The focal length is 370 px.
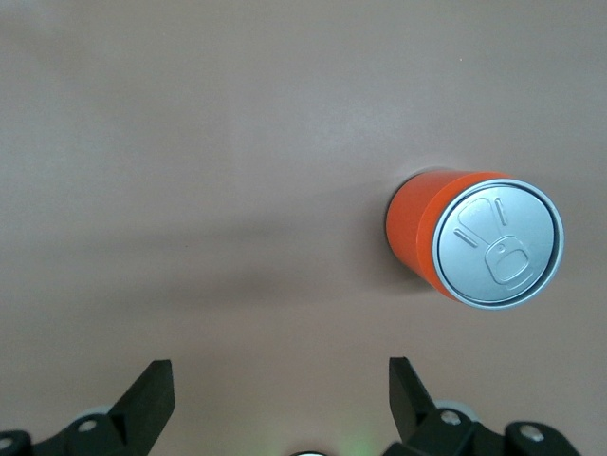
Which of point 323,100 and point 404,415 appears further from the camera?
point 323,100

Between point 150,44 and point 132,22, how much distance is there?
4.2 centimetres

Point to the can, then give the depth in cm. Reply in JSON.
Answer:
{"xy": [479, 250], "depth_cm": 45.2}

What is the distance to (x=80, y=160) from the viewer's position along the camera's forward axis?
60.9 cm

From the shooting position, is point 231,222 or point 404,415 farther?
point 231,222

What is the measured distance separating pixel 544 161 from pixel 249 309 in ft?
1.889

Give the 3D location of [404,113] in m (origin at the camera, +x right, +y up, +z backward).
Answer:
(0.164, 0.193, -0.609)

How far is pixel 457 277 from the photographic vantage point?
45.7cm

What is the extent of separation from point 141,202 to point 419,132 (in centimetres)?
48.5

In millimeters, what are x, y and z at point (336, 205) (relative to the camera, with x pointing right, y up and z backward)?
(52, 41, -632)

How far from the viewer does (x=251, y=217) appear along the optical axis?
0.632m

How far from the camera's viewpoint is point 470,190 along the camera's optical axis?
1.444 ft

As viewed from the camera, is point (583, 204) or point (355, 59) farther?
point (583, 204)

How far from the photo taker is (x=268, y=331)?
0.666 meters

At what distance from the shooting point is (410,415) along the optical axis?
0.388ft

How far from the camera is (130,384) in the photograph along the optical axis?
676 millimetres

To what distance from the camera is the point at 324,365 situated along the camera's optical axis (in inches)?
26.75

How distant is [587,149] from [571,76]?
0.126 m
